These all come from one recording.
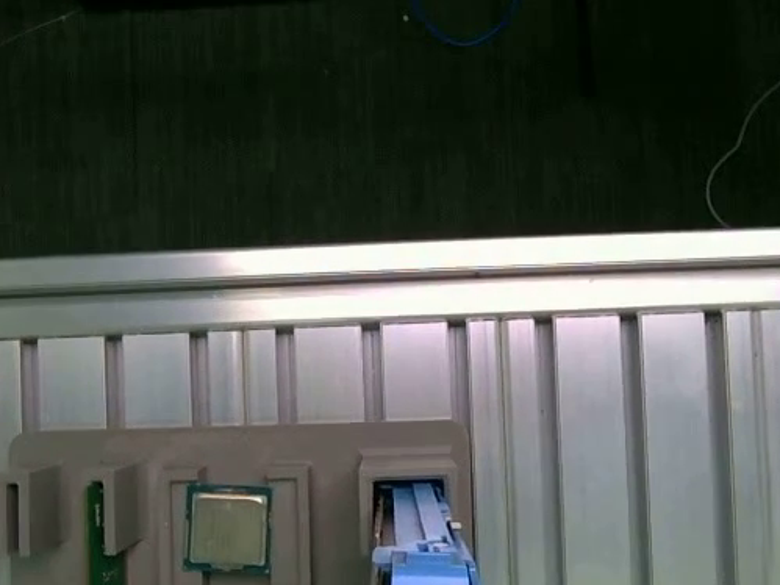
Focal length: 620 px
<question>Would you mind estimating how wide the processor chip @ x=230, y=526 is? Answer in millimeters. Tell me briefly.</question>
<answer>Something like 35 millimeters.</answer>
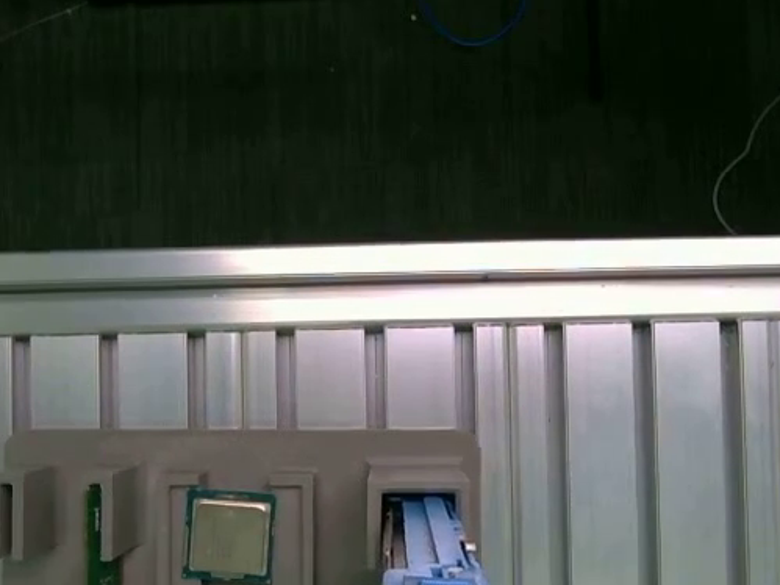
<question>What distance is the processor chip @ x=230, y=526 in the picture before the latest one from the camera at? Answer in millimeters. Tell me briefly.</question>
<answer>The processor chip @ x=230, y=526 in the picture before the latest one sits about 259 millimeters away.</answer>
